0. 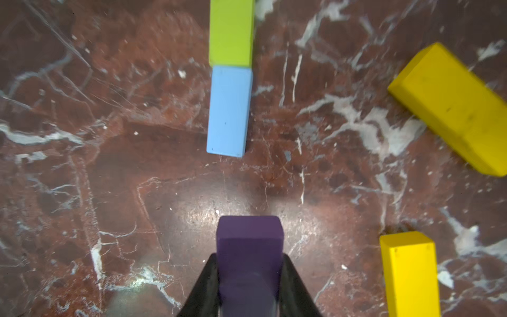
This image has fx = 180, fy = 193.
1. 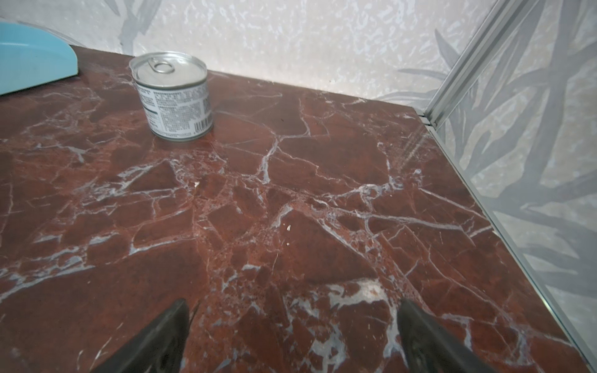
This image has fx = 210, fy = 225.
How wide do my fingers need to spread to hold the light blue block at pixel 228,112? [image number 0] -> 3.0 cm or so.
